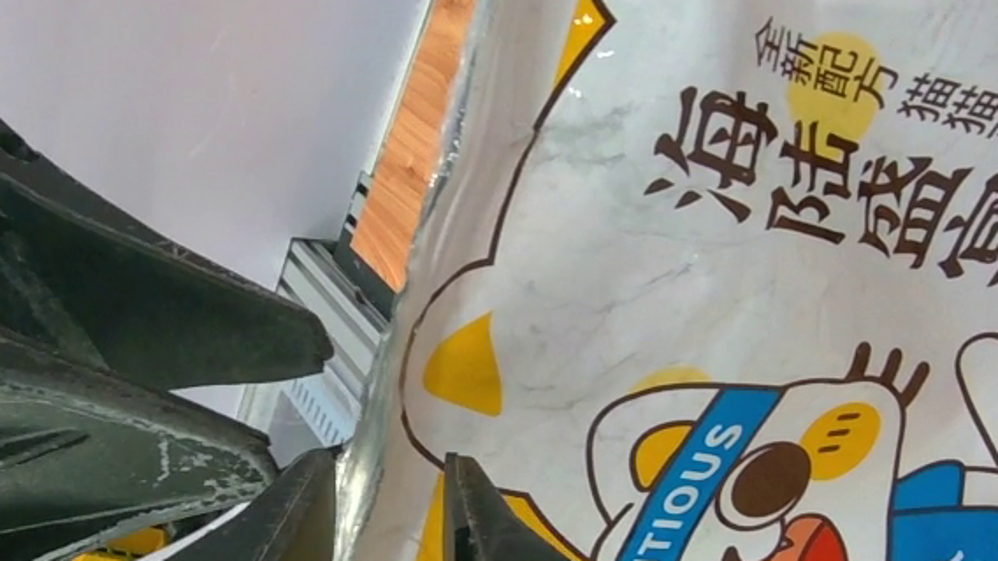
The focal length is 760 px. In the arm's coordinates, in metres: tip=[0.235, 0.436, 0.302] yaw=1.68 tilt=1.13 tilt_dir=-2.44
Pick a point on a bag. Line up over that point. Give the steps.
Bag: at (775, 338)
Spot straight below the gripper: (569, 446)
Offset right in the picture ≈ 0.035 m
Offset up in the picture ≈ 0.026 m
Picture right, in the arm's axes = (cos(yaw), sin(yaw)) = (cos(1.68), sin(1.68)) = (-0.109, 0.994)
Picture up, in the arm's axes = (-sin(yaw), cos(yaw)) = (-0.994, -0.109)
Move = offset right × picture right + offset up × picture up = 0.035 × (-0.109, 0.994) + 0.026 × (-0.994, -0.109) = (-0.030, 0.032) m
Goal = tip + move = (0.235, 0.436) + (-0.030, 0.032) = (0.205, 0.468) m
Distance to move = √((-0.030)² + 0.032²) = 0.044 m
Already lined up (within 0.02 m)? 0.044 ≥ 0.02, so no
